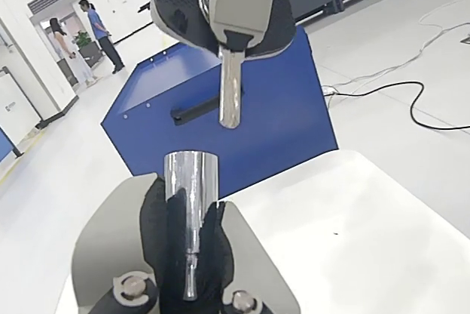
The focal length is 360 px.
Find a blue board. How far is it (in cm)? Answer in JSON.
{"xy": [284, 128], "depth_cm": 69.2}
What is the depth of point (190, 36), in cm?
14.2
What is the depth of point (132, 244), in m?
0.10
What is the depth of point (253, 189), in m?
0.68
